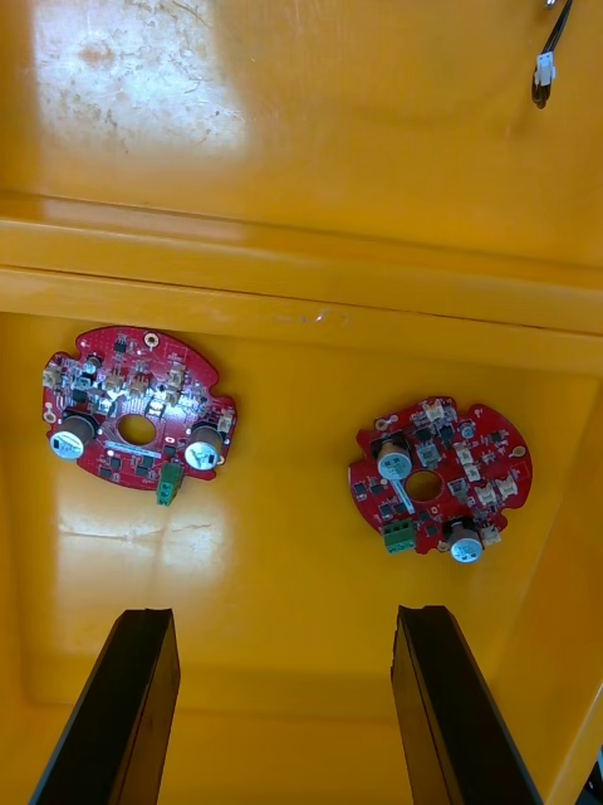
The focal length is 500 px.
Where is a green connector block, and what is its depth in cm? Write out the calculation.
Pixel: (396, 537)
Endpoints: (397, 522), (401, 551)
Size in pixels = sqrt((401 - 397)^2 + (551 - 522)^2) = 29 px
Real size: about 1.5 cm
Distance = focal length * real size / size in pixels = 500 * 1.5 / 29 = 25.9 cm
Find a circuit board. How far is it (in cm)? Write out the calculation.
Pixel: (478, 466)
Endpoints: (349, 484), (530, 462)
Size in pixels = sqrt((530 - 349)^2 + (484 - 462)^2) = 182 px
Real size: about 9.1 cm
Distance = focal length * real size / size in pixels = 500 * 9.1 / 182 = 25.0 cm
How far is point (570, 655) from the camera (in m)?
0.252
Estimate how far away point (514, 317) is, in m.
0.170
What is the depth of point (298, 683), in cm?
31.7
